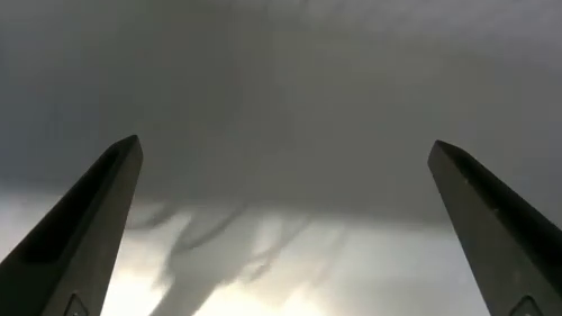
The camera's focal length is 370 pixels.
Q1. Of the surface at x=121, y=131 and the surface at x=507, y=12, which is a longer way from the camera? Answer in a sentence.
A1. As for the surface at x=121, y=131 and the surface at x=507, y=12, the farther away is the surface at x=507, y=12.

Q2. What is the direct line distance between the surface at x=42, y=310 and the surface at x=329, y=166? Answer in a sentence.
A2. A string stretched from the surface at x=42, y=310 to the surface at x=329, y=166 would measure 23.5 centimetres.

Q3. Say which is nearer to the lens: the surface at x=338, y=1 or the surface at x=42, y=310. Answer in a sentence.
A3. In this photo, of the surface at x=338, y=1 and the surface at x=42, y=310, the one closer to the camera is the surface at x=42, y=310.

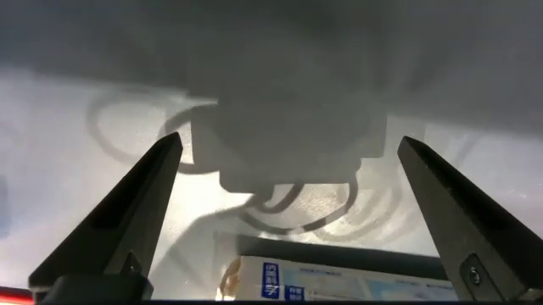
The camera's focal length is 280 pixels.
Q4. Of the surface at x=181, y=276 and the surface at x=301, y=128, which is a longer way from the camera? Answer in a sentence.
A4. As for the surface at x=181, y=276 and the surface at x=301, y=128, the farther away is the surface at x=181, y=276.

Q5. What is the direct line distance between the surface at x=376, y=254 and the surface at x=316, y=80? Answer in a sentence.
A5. A string stretched from the surface at x=376, y=254 to the surface at x=316, y=80 would measure 11.2 centimetres.

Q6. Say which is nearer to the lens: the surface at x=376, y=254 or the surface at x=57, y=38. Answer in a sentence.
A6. In this photo, of the surface at x=376, y=254 and the surface at x=57, y=38, the one closer to the camera is the surface at x=57, y=38.

